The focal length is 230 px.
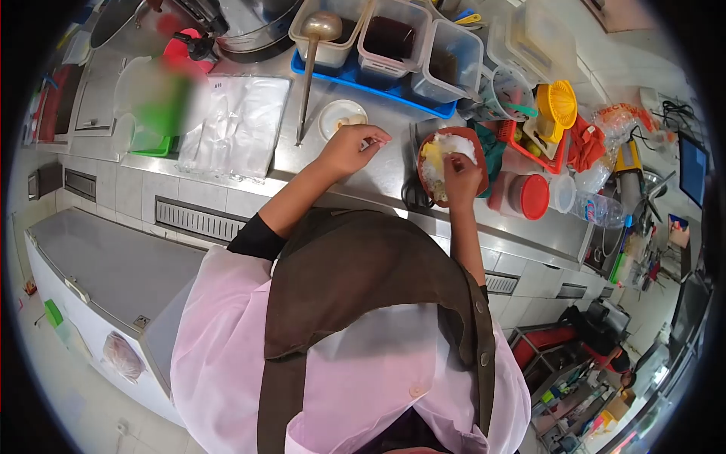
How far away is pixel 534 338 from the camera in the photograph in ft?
5.745

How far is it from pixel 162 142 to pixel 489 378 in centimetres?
74.6

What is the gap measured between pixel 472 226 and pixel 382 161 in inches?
9.49

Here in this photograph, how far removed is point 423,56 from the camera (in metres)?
0.284

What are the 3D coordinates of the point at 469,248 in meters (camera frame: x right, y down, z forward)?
(0.183, 0.034, 0.382)

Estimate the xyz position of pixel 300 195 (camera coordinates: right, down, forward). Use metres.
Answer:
(-0.093, -0.047, 0.321)

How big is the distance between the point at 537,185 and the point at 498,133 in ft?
0.581

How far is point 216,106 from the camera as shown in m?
0.390

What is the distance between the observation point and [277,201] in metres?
0.327

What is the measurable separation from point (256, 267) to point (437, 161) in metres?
0.380

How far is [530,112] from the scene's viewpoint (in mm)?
342

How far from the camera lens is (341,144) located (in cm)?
32.4

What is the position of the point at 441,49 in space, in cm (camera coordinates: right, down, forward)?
(17.9, -42.2, 40.7)

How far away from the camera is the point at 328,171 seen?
1.073 ft

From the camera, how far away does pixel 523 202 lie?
0.438 metres

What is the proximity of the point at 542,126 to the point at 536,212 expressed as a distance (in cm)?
22.8

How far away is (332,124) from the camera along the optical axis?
0.451 metres
